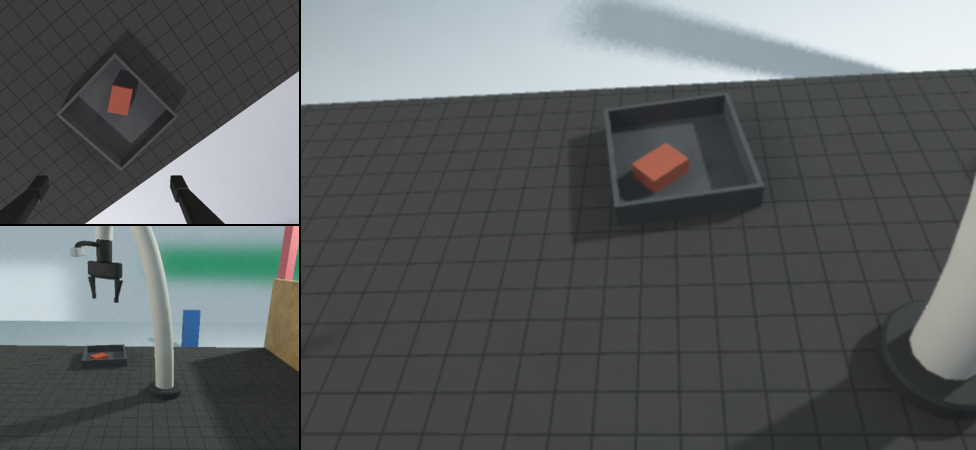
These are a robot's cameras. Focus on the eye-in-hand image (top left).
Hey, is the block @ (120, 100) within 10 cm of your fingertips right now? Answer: nope
